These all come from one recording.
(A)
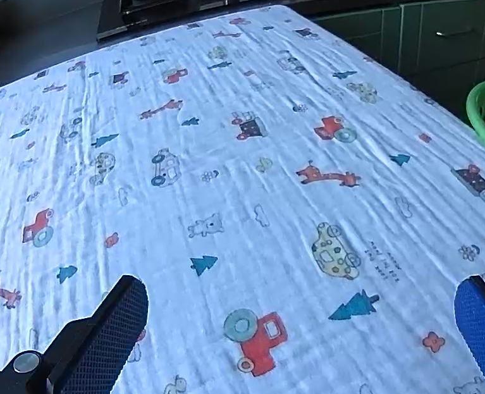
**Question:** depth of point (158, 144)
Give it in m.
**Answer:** 0.384 m

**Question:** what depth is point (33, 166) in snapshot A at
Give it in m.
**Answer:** 0.396 m

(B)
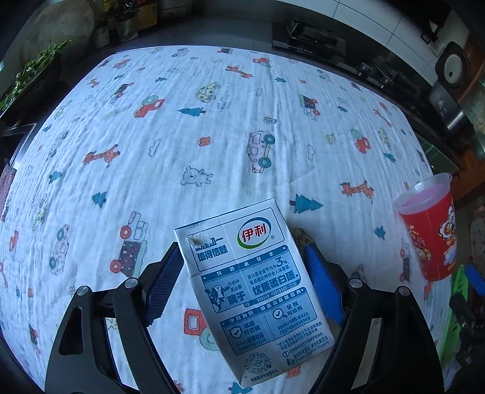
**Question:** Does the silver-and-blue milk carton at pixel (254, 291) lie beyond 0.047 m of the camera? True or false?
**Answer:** True

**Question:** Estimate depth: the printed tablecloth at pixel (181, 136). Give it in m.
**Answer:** 0.181 m

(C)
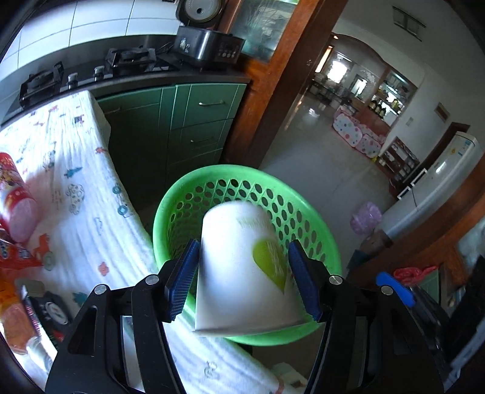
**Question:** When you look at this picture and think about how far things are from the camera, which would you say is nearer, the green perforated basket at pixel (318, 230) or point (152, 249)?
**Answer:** Point (152, 249)

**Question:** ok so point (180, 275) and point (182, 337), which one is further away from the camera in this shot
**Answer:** Point (182, 337)

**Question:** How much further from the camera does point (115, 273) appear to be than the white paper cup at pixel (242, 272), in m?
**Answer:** 0.049 m

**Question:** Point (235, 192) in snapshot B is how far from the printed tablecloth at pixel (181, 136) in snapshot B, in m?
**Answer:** 0.084 m

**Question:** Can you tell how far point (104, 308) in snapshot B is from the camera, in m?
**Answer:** 0.055 m

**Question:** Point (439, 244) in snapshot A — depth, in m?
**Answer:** 0.244 m

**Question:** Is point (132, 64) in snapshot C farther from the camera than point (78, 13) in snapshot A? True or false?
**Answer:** False

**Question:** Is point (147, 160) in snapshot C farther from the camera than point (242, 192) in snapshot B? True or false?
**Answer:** True

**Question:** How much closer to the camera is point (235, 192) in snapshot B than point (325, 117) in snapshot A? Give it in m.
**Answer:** 0.218 m

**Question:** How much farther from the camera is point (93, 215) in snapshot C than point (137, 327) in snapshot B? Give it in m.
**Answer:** 0.114 m

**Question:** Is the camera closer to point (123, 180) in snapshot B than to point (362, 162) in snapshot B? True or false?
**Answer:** True

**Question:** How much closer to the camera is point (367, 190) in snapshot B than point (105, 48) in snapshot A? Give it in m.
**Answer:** 0.461 m

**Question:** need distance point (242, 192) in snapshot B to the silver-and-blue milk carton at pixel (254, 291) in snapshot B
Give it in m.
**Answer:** 0.089 m

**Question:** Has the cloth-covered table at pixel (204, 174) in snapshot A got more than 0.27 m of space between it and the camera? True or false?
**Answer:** True

